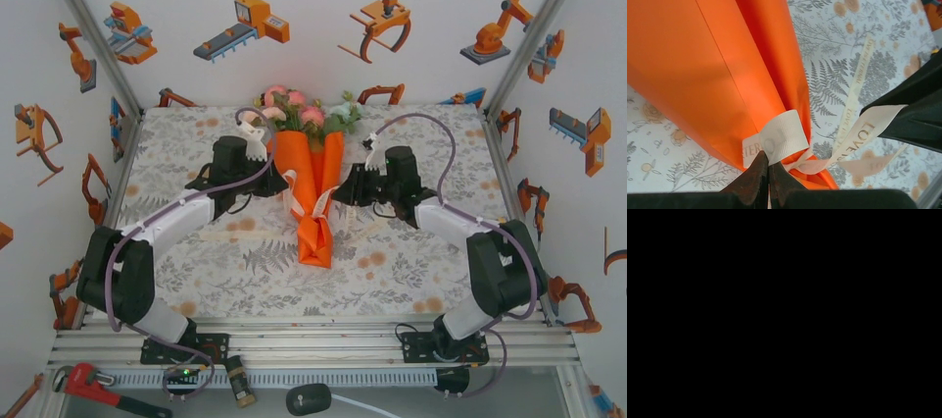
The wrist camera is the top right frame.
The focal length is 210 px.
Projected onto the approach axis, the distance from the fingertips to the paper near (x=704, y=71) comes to 0.068 m.
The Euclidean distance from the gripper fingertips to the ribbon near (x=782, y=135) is 0.033 m.
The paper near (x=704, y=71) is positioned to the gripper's left.
